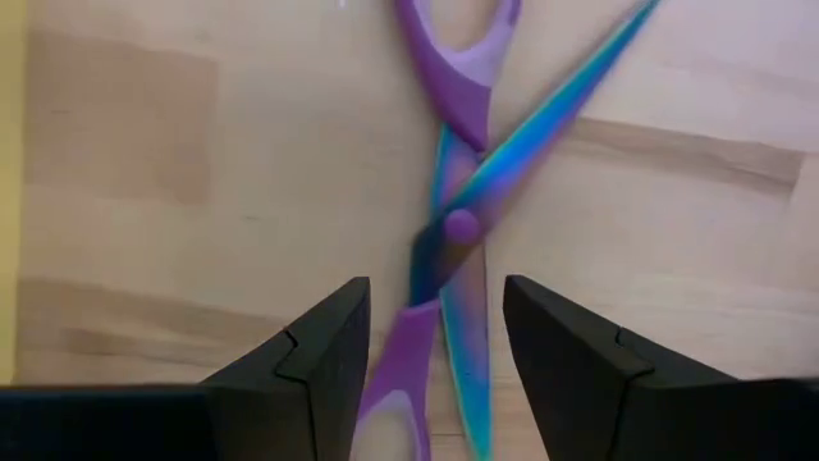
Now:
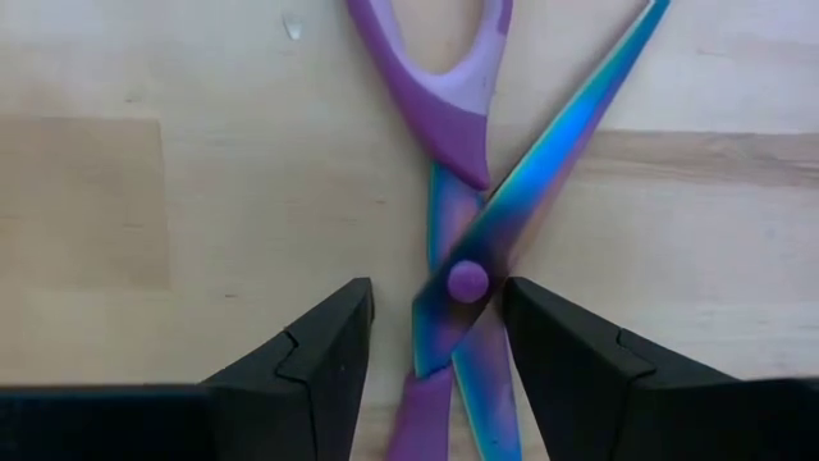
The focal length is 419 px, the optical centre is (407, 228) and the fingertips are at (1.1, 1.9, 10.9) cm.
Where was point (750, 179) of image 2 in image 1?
[698, 174]
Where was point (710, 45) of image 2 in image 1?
[682, 59]
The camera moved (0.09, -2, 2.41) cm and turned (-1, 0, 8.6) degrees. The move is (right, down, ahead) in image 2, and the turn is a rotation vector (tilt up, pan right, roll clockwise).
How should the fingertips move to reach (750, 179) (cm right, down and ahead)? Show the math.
Same point in image 1: (698, 174)
Lens distortion: small
Corrected for the turn = (698, 174) rotated by (1, 0, -8.6) degrees = (687, 123)
Shift in x = 687 − 750 = -63 px
Pixels from centre = 687 − 407 = 280 px
Depth = (focal length × move right − pixels from centre × move ahead) / shift = (419 × 0.09 − 280 × 2.41) / (-63) = (37.71 − 674.8) / (-63) = -637.09 / (-63) = 10.1 cm
Right of the camera = (x − centre x) × depth / focal length = (750 − 407) × 10.1 / 419 = 8.3 cm
Down from the camera = (y − centre y) × depth / focal length = (179 − 228) × 10.1 / 419 = -1.2 cm
Offset = (right, down, depth) − fingertips = (8.3, -1.2, 10.1) − (1.1, 1.9, 10.9) = (7.2, -3.1, -0.8) cm
If I closed now, would that point be between the fingertips? no
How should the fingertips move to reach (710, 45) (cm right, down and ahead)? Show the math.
Same point in image 1: (682, 59)
Lens distortion: small
Corrected for the turn = (682, 59) rotated by (1, 0, -8.6) degrees = (655, 11)
Shift in x = 655 − 710 = -55 px
Pixels from centre = 655 − 407 = 248 px
Depth = (focal length × move right − pixels from centre × move ahead) / shift = (419 × 0.09 − 248 × 2.41) / (-55) = (37.71 − 597.68) / (-55) = -559.97 / (-55) = 10.2 cm
Right of the camera = (x − centre x) × depth / focal length = (710 − 407) × 10.2 / 419 = 7.4 cm
Down from the camera = (y − centre y) × depth / focal length = (45 − 228) × 10.2 / 419 = -4.5 cm
Offset = (right, down, depth) − fingertips = (7.4, -4.5, 10.2) − (1.1, 1.9, 10.9) = (6.3, -6.4, -0.7) cm
If I closed now, would that point be between the fingertips? no
